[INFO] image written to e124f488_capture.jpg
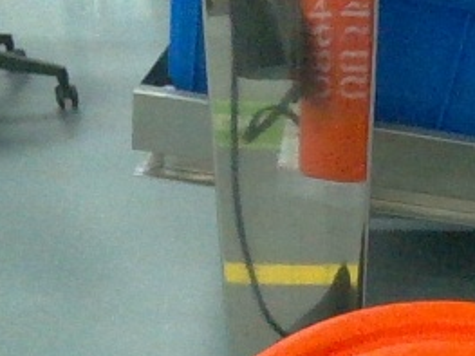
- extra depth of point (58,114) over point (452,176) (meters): 1.00
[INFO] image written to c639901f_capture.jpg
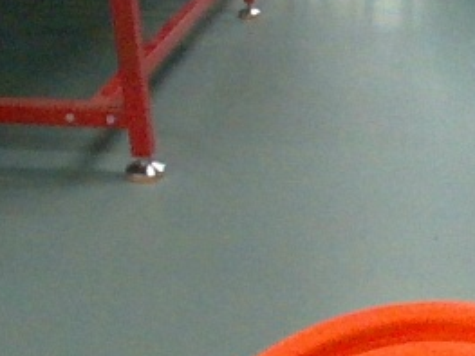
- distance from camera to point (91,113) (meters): 1.47
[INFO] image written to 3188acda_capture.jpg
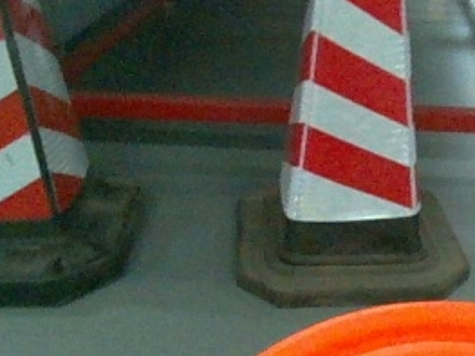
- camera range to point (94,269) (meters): 1.11
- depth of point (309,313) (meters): 1.05
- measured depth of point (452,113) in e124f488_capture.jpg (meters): 0.84
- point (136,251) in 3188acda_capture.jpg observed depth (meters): 1.23
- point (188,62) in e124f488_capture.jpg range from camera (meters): 0.86
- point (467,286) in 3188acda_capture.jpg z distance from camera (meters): 1.09
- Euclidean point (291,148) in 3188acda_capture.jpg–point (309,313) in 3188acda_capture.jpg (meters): 0.25
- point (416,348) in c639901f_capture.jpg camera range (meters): 0.07
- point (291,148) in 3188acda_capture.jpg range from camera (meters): 1.11
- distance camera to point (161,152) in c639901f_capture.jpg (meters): 1.63
